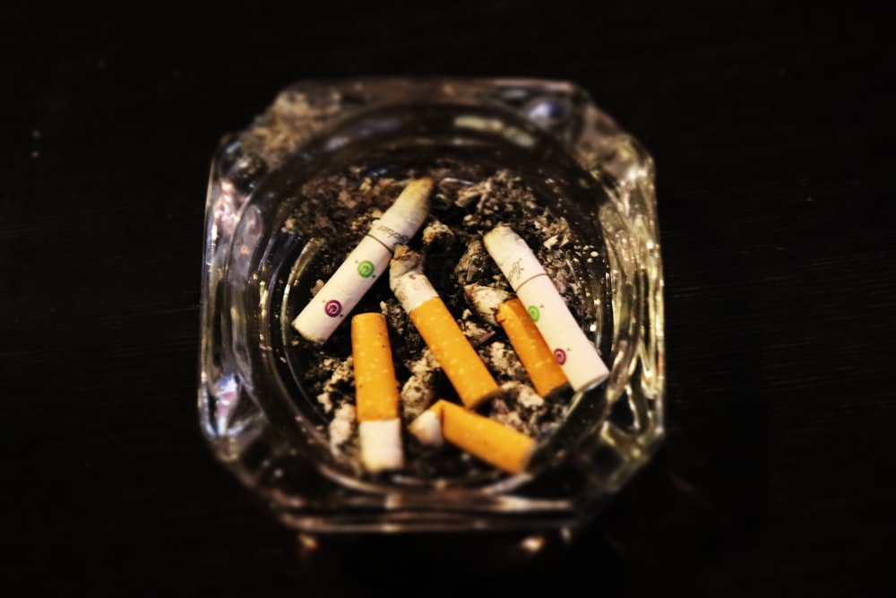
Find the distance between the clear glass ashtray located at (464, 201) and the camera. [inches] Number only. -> 8.1
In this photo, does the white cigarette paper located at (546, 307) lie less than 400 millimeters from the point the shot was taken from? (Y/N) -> Y
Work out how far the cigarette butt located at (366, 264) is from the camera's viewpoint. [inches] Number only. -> 7.7
